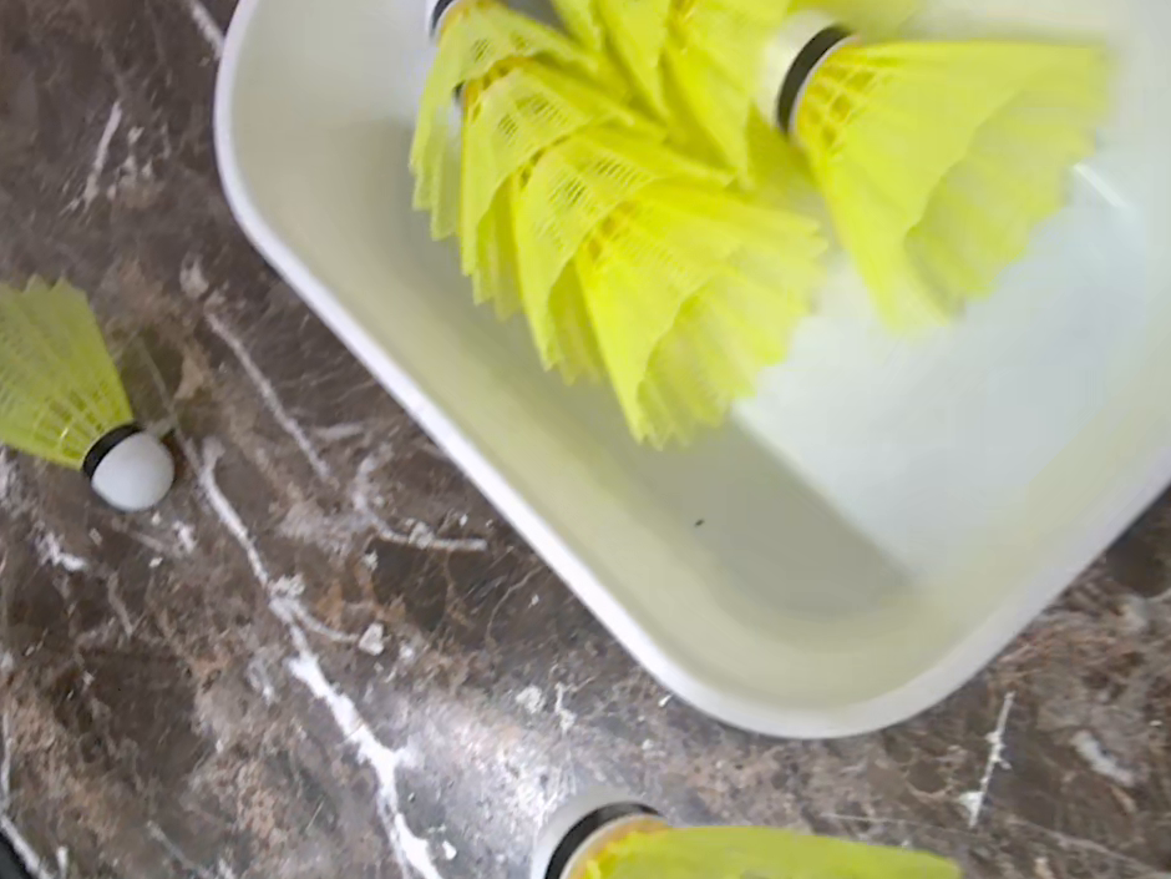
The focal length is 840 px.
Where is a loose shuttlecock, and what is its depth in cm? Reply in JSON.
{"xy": [51, 390], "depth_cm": 29.9}
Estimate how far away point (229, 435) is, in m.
0.32
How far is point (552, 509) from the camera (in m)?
0.21
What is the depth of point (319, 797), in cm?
30.2
